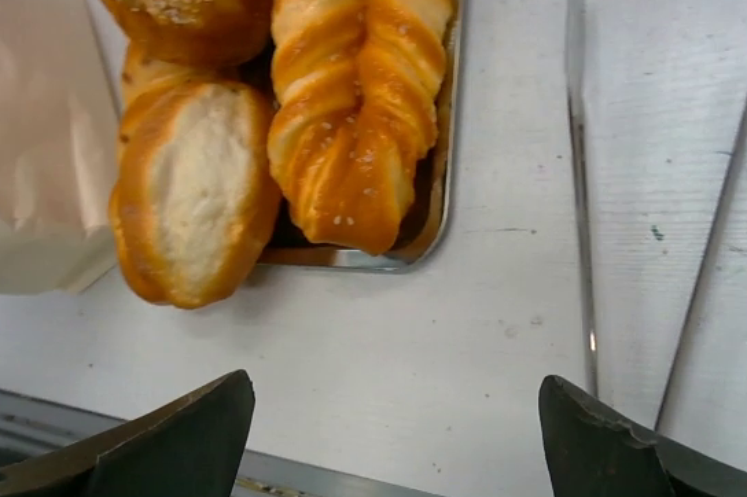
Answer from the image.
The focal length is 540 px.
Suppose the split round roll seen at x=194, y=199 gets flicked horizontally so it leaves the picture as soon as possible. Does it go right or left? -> left
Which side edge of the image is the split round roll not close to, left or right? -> right
